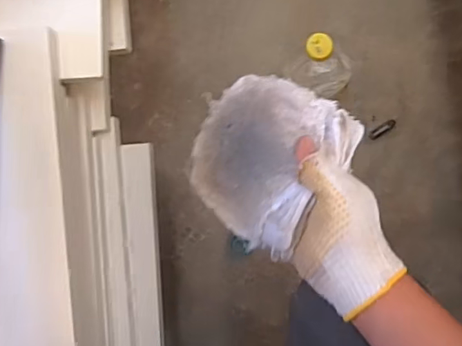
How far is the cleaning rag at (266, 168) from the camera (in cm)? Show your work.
Opposite edges: (313, 91), (223, 224)
Real size ≈ 15.1 cm
Apparent size = √((313 - 223)² + (224 - 91)²) = 161 px
Focal length ≈ 490 px
Distance = focal length × real size / apparent size = 490 × 15.1 / 161 = 46.0 cm
